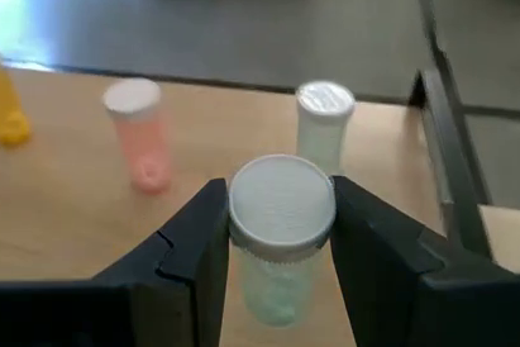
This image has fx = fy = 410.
Query: Check whether the width of the pink bottle seen at (134, 94) is under 1cm.
Result: no
Query: Please determine how far apart the pink bottle seen at (134, 94) and the white cap seen at (280, 189) are.
Result: 11.1cm
Query: Say which is more distant from the camera: the pink bottle seen at (134, 94) or the white cap seen at (280, 189).
Result: the pink bottle
